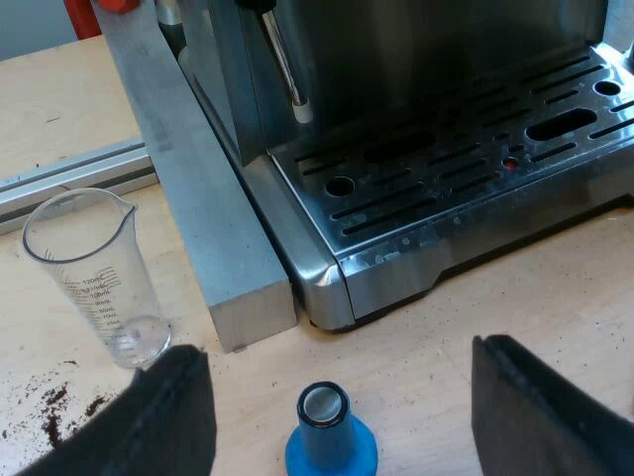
Taking depth into account, what's the distance between the espresso machine seen at (446,178) and the surface at (549,180)? A rough figure will do. Spell it out.

Sixty-five millimetres.

Taking depth into account, what's the distance between the table seen at (446,327) and the blue tamper seen at (330,437)? A rough figure will do. Spell it out.

One hundred thirty-four millimetres.

Taking depth into account, what's the distance between the surface at (302,355) and the surface at (534,393)? A rough figure will do. Spell it out.

Two hundred ninety-four millimetres.

Taking depth into account, what's the distance between the surface at (392,18) and the surface at (169,140)? A rough figure will do. Spell it out.

One hundred eighty-three millimetres.

Taking depth into account, what's the distance between the surface at (260,194) and the surface at (600,453)? A rough figure will do. Spell it out.

Three hundred forty-four millimetres.

